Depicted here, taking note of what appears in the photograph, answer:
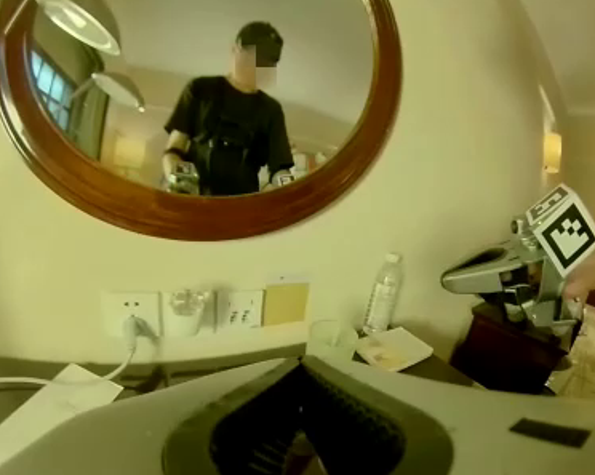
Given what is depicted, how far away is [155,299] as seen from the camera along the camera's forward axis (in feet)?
1.210

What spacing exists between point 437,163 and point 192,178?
0.661 meters

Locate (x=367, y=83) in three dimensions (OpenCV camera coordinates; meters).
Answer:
(0.155, -0.342, 0.473)

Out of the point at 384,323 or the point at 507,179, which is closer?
the point at 384,323

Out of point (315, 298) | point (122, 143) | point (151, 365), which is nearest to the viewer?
point (122, 143)

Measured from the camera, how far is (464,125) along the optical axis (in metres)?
0.687

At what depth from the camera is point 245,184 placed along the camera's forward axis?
1.297 ft

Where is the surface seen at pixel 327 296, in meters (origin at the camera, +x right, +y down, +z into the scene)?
(0.068, 0.138, 0.548)

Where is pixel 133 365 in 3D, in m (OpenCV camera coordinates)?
(-0.300, 0.236, 0.365)

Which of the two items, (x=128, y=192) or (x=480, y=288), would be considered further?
(x=128, y=192)

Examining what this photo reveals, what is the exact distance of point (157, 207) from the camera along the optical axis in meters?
0.327

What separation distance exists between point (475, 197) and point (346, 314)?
709 millimetres

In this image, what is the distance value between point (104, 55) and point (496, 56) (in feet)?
4.661

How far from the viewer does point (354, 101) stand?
466 mm

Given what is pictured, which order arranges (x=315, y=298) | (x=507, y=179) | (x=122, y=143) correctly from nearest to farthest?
(x=122, y=143)
(x=315, y=298)
(x=507, y=179)

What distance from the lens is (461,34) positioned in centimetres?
60.7

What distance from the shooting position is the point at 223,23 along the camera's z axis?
319mm

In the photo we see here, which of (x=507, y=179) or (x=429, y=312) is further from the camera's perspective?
(x=507, y=179)

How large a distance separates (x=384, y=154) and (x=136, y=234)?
1.766 ft

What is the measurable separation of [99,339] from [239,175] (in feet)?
1.250

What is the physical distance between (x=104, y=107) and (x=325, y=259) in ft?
1.605

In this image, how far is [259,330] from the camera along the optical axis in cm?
48.3

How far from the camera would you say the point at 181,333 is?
349 millimetres
